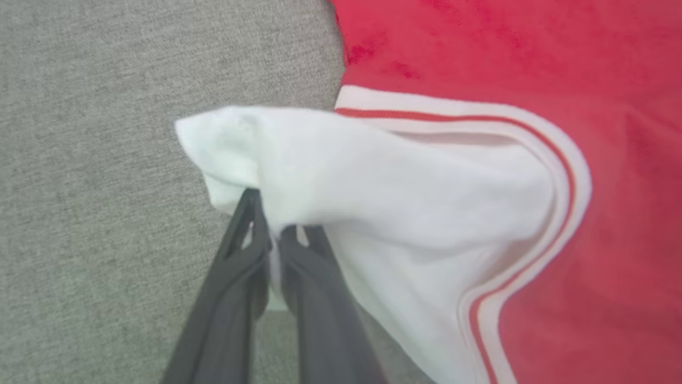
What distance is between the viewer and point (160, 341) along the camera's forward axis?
0.130 metres

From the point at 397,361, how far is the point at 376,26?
0.125 metres

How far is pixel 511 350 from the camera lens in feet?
0.430

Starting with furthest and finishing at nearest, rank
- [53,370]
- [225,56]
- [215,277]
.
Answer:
[225,56]
[53,370]
[215,277]

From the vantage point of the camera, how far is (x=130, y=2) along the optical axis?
6.25 inches

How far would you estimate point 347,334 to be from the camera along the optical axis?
0.213 feet

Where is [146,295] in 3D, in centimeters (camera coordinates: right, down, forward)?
(-6.5, 3.5, 13.2)

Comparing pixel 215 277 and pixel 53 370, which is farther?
pixel 53 370

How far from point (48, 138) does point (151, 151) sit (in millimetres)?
41

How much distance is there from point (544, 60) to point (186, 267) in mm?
159

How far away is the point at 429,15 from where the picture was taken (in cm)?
16.6

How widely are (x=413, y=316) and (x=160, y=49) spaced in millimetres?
137

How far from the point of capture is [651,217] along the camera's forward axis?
14.9 cm

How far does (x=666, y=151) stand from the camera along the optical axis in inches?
6.04

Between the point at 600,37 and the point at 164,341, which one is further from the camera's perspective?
the point at 600,37

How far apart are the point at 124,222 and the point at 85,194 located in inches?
0.72

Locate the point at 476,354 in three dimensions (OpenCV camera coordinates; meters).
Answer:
(0.041, 0.049, 0.128)

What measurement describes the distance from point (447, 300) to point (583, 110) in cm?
9.3

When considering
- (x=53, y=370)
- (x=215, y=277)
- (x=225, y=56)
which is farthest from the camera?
(x=225, y=56)

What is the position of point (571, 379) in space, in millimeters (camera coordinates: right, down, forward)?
(72, 58, 134)

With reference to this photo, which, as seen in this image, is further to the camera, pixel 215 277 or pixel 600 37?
pixel 600 37

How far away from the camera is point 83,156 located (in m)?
0.139

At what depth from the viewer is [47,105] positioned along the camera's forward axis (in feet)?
0.469
